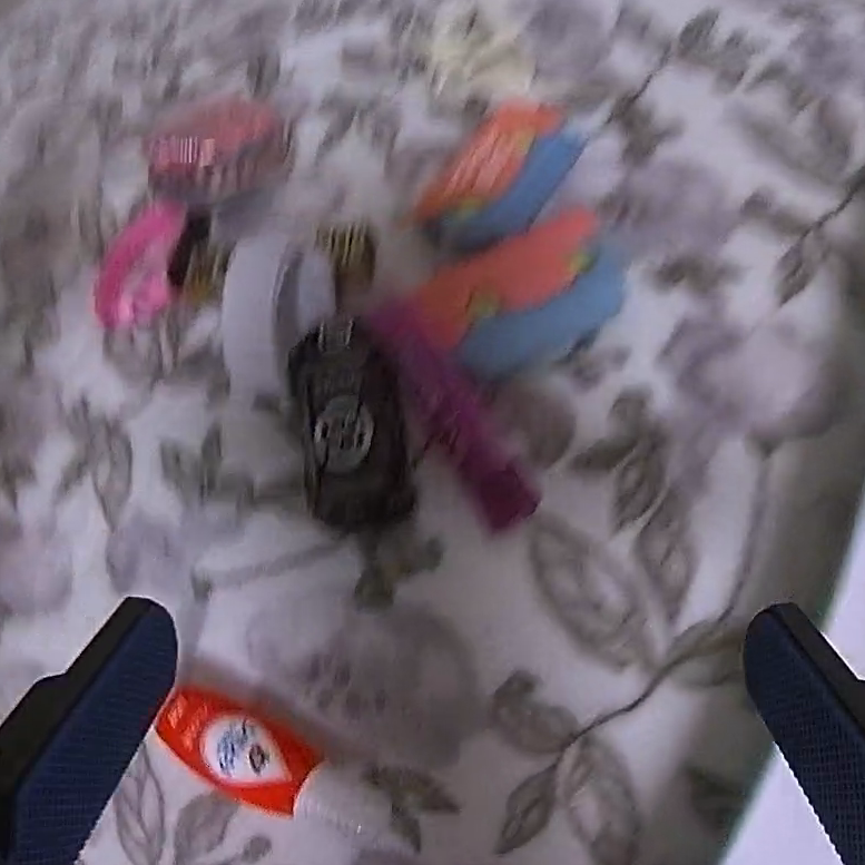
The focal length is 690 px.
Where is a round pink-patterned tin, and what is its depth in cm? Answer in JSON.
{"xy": [216, 147], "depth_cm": 26.3}
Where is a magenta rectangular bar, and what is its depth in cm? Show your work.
Position in the image: (455, 412)
Opposite edges: (379, 305), (524, 519)
Size in pixels = √((524 - 379)² + (519 - 305)²) = 258 px
Physical size ≈ 8.1 cm
Distance from the camera = focal length × physical size / size in pixels = 690 × 8.1 / 258 = 21.7 cm
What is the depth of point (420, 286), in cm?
25.3
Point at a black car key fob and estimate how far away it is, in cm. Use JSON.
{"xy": [352, 426], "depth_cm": 20.1}
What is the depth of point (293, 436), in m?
0.24
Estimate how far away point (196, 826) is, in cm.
17.8
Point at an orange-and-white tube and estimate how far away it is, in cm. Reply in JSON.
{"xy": [247, 755], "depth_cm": 17.0}
